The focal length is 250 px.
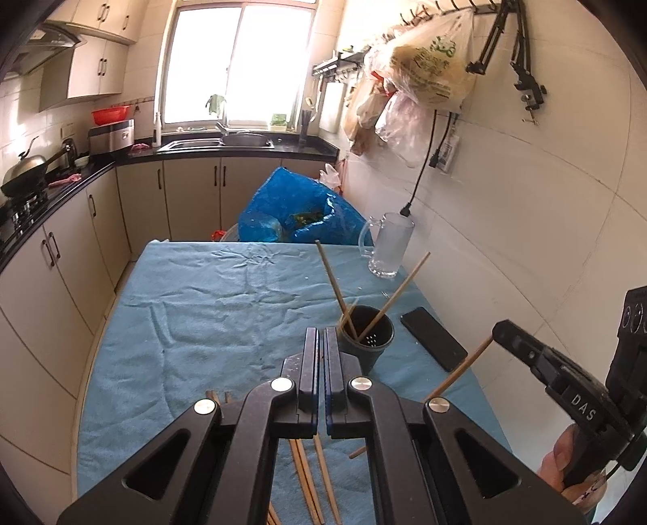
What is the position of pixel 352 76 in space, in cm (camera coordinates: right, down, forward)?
(18.1, -113.0, 111.8)

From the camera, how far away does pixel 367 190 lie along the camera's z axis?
3.608 ft

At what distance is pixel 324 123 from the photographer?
5.029 feet

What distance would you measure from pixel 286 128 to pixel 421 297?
70.02 inches

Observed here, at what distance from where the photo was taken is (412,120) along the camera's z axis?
2.121ft

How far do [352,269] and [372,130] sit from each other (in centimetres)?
71.9

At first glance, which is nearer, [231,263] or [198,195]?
[231,263]

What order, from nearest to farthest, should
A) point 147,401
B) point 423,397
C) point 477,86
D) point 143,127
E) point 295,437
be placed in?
point 295,437, point 147,401, point 423,397, point 477,86, point 143,127

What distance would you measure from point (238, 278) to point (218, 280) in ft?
0.152

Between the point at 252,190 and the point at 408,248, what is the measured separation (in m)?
1.041

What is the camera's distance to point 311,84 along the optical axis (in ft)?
5.006

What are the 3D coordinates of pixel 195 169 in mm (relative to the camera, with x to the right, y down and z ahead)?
(-749, -603, 1255)

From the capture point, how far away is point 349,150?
127.6cm

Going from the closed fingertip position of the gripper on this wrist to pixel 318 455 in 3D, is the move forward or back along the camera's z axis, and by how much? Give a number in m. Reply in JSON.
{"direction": "forward", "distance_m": 0.132}

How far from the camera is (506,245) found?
452 mm

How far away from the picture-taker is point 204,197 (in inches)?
54.19

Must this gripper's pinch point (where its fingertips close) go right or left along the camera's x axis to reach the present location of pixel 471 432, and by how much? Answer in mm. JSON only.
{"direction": "right", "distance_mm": 44}

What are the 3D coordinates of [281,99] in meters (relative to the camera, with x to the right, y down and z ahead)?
(-0.322, -1.375, 1.633)

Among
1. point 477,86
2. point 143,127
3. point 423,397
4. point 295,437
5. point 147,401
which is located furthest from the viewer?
point 143,127

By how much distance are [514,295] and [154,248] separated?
881 mm

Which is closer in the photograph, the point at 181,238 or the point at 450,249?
the point at 450,249

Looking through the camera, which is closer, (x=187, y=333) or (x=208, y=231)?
(x=187, y=333)

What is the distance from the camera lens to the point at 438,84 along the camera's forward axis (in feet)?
1.421

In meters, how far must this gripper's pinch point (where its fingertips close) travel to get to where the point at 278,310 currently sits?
0.354

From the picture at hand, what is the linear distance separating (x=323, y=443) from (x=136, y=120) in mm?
2250

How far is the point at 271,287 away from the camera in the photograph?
520 mm

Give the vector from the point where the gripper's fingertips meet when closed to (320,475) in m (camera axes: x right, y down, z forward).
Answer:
(-0.002, 0.232, 0.110)
